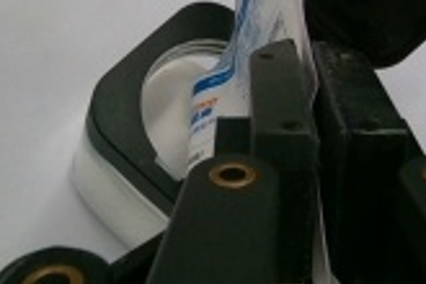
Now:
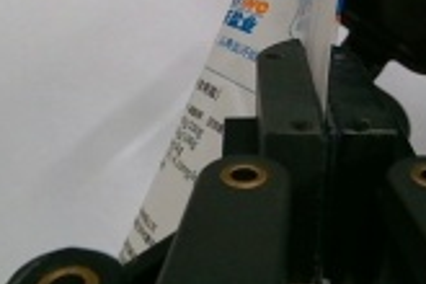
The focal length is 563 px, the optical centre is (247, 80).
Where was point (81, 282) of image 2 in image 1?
on the gripper
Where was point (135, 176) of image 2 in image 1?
[32, 139]
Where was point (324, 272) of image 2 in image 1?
on the gripper
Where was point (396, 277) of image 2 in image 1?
on the gripper
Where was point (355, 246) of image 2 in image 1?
on the gripper
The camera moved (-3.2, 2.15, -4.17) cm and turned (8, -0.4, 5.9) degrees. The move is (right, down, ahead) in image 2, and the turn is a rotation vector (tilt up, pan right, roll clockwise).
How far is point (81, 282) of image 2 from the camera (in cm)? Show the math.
In image 1: it moves with the camera, so can't triangulate
Depth by eye: about 6.1 cm
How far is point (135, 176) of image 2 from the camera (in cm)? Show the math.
In image 1: (32, 139)
Lens distortion: small
Corrected for the turn = (32, 139) rotated by (-8, 0.4, -5.9) degrees = (42, 242)
Shift in x = 42 - 135 = -93 px
Pixels from centre = 42 - 247 = -205 px
Depth = (focal length * move right - pixels from centre * move ahead) / shift = (563 * (-3.2) - (-205) * (-4.17)) / (-93) = (-1801.6 - 854.85) / (-93) = -2656.45 / (-93) = 28.6 cm
